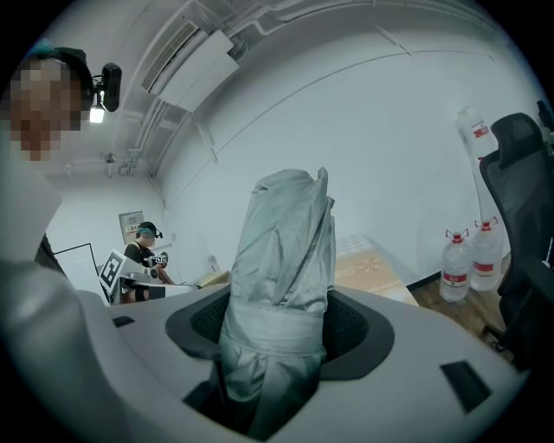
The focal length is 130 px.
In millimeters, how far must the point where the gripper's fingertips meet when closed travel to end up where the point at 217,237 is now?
1707

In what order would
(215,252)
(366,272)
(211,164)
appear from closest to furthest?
(366,272) < (211,164) < (215,252)

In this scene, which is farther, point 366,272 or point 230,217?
point 230,217

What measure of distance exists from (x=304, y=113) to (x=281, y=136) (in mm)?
289

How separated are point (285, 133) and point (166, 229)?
2574mm

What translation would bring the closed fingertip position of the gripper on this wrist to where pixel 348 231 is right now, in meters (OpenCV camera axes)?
(0.599, 0.045, 0.865)

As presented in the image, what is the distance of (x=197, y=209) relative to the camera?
1707mm

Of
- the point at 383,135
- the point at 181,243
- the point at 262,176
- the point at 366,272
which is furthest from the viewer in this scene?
the point at 181,243

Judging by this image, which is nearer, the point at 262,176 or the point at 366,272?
the point at 366,272

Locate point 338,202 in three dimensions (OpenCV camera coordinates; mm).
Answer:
(510, -139, 978)

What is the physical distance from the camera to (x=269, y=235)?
9.4cm

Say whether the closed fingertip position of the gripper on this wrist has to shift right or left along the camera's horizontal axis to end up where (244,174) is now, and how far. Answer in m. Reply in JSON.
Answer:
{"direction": "left", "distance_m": 0.311}

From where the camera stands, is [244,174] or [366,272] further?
[244,174]

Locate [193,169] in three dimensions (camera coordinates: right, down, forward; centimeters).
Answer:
(-115.6, -71.3, 161.1)

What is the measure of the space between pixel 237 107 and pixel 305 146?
3.188ft

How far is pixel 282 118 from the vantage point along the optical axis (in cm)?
104.0

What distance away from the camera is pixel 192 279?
2.14 meters

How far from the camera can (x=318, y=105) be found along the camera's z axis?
0.89 metres

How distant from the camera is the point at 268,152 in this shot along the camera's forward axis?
115.6 centimetres

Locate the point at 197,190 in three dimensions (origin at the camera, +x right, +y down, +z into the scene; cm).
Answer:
(-107.8, -40.0, 164.9)

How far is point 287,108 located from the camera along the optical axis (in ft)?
3.28

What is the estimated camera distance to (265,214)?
101mm

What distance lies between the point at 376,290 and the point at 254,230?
457 mm

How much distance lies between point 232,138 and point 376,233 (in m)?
1.68

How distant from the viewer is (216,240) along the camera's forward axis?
164.6 centimetres

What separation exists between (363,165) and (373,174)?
99 millimetres

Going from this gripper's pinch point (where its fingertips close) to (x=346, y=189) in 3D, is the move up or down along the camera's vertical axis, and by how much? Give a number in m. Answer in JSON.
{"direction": "up", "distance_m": 0.292}
